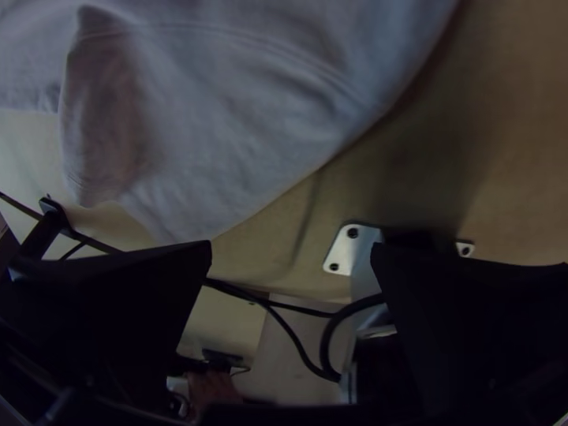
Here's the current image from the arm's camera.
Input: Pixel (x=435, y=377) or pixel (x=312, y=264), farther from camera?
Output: Pixel (x=312, y=264)
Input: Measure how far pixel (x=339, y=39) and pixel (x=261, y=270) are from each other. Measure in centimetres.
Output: 18.0 cm
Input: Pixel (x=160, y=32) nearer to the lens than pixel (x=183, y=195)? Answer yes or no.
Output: Yes
